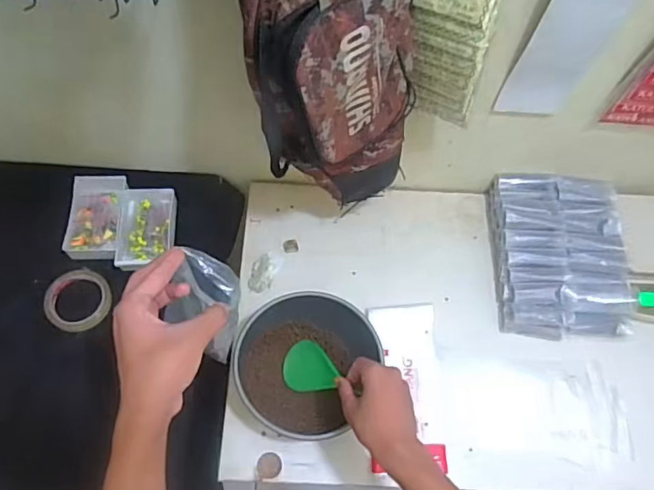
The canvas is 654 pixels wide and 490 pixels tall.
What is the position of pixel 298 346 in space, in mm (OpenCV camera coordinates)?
(-42, 147, 756)

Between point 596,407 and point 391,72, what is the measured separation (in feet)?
1.894

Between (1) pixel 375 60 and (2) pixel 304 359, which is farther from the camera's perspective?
(2) pixel 304 359

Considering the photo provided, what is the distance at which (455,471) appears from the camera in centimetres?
75.2

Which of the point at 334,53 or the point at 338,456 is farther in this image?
the point at 338,456

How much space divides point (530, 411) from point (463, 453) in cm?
12.2

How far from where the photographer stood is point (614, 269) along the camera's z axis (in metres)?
0.869

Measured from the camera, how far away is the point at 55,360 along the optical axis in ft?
2.526

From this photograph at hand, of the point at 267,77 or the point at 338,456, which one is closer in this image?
the point at 267,77

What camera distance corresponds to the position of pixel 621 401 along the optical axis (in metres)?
0.805

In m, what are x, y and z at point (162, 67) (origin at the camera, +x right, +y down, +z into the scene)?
(-0.233, -0.252, 0.745)

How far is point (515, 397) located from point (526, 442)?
6.3 cm

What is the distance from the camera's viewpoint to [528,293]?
0.829 m

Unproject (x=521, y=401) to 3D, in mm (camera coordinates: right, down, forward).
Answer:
(289, 233, 791)

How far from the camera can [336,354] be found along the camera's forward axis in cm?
79.5

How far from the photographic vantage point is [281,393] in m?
0.734

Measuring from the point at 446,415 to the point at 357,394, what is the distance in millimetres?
210

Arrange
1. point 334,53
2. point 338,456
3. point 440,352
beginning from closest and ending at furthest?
point 334,53, point 338,456, point 440,352

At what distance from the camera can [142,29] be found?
2.255ft

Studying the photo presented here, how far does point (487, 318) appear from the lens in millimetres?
849

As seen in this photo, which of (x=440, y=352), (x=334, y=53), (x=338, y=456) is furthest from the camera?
(x=440, y=352)

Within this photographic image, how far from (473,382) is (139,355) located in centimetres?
54.7

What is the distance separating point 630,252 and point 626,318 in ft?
0.410
